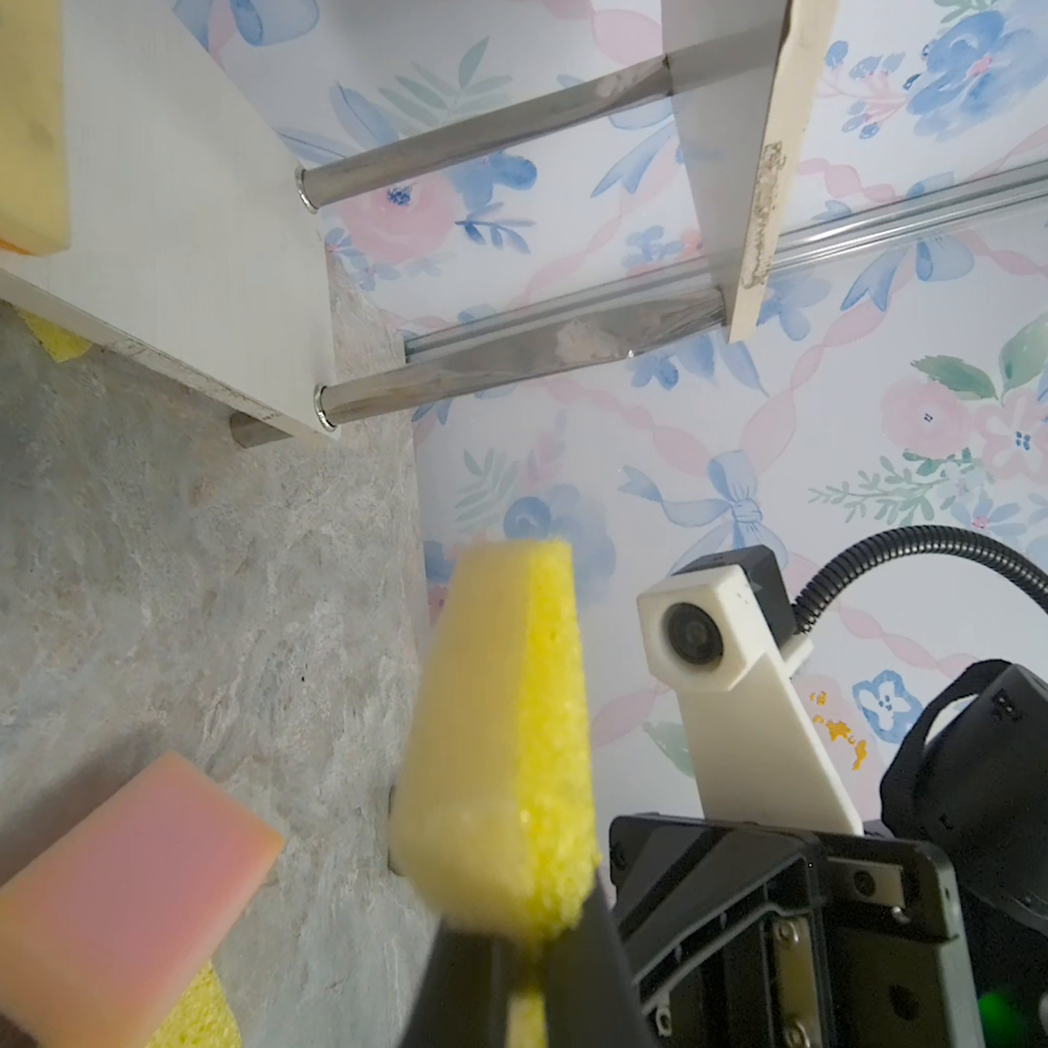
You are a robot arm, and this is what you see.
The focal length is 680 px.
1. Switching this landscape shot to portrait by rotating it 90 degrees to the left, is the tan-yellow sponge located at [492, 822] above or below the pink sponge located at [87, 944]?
above
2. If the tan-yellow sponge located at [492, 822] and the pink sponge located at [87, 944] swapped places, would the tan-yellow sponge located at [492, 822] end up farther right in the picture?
no
